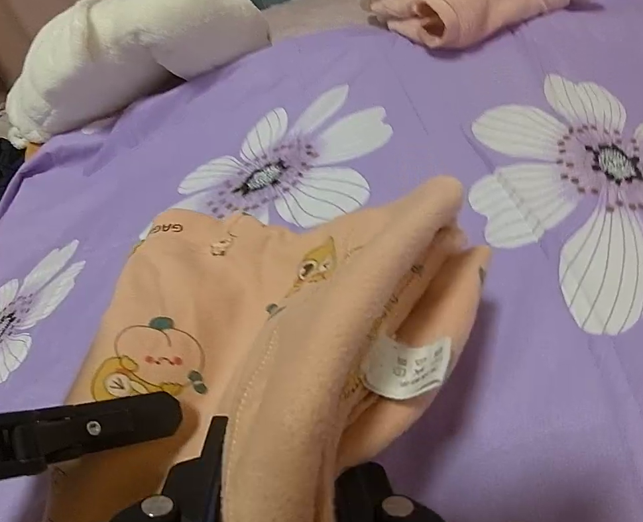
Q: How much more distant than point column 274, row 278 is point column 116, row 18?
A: Approximately 0.236 meters
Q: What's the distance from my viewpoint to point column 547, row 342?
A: Approximately 0.155 meters
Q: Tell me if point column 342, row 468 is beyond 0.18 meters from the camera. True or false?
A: False
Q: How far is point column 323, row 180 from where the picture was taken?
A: Approximately 0.320 meters
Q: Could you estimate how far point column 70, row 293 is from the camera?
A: Approximately 0.337 meters
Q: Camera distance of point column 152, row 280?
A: Approximately 0.185 meters
